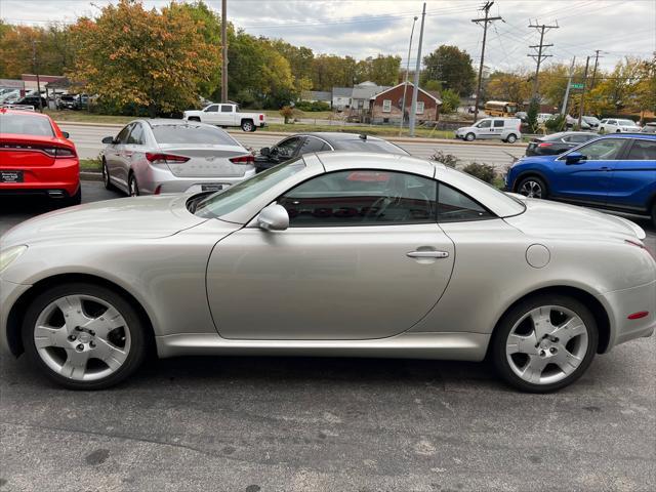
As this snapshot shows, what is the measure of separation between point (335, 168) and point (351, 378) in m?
1.39

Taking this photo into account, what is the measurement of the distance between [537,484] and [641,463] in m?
0.64

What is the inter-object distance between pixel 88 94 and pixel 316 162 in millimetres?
47423

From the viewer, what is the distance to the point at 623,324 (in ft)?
11.0

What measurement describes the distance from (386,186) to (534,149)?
14.6 m

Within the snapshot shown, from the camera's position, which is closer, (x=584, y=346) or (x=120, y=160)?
(x=584, y=346)

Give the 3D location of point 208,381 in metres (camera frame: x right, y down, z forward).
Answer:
(-0.77, 0.87, 3.36)

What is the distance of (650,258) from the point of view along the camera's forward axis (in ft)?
11.3

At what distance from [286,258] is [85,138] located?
21.2m

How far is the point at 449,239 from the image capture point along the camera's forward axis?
315 cm

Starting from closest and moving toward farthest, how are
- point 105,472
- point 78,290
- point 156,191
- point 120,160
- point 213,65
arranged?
1. point 105,472
2. point 78,290
3. point 156,191
4. point 120,160
5. point 213,65

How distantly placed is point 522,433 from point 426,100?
74.6m

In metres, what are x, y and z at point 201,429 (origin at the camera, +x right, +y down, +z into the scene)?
(-0.69, 1.00, 2.85)

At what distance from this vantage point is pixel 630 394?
11.3ft

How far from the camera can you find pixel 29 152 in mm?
6844

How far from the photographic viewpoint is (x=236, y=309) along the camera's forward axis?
309 centimetres

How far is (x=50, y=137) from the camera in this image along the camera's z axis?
23.7 ft

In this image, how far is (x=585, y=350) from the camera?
3.33m

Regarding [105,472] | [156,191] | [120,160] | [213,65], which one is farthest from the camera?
[213,65]

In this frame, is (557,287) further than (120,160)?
No

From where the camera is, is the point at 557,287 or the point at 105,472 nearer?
the point at 105,472

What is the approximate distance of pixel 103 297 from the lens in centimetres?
301

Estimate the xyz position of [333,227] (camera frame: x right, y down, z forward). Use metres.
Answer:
(0.03, -0.11, 3.17)
